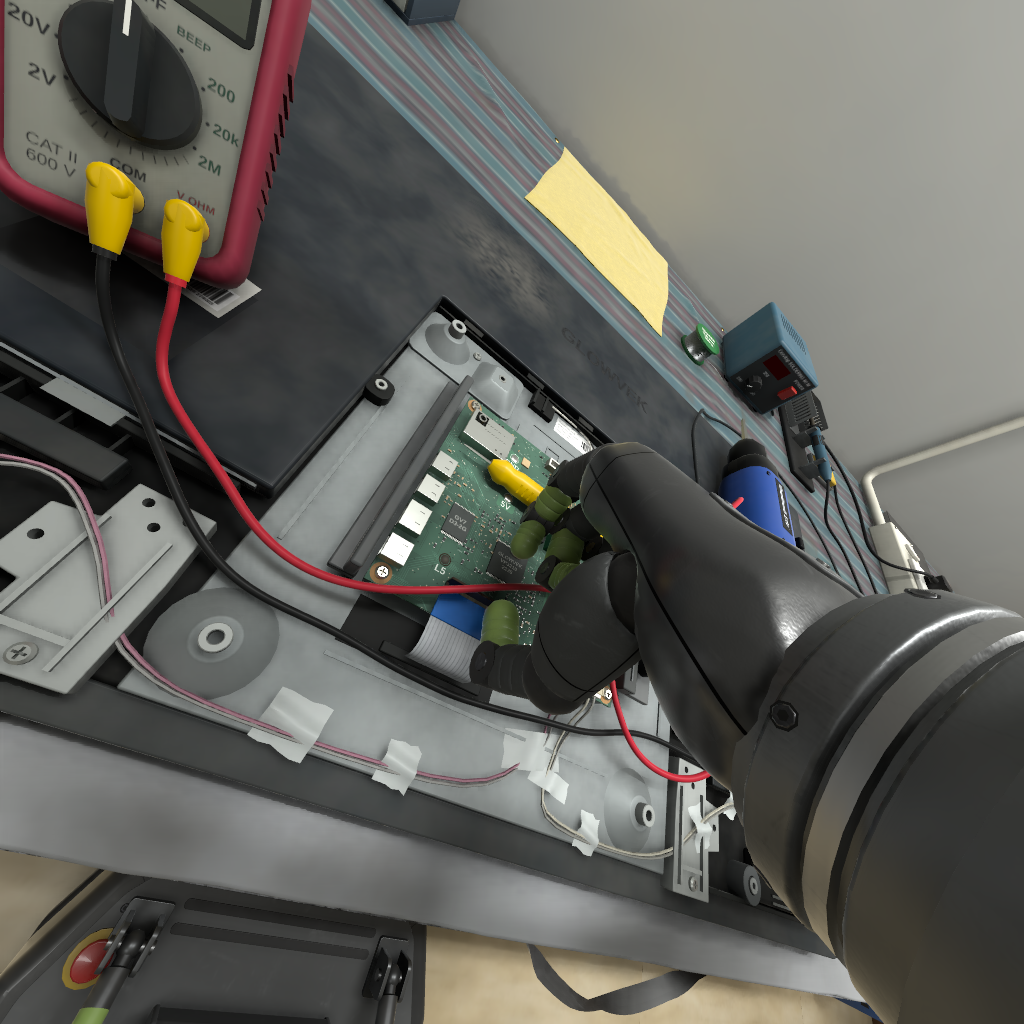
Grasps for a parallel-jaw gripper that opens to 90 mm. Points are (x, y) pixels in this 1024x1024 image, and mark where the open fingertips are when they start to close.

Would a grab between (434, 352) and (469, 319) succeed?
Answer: Yes

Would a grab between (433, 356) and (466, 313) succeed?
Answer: Yes

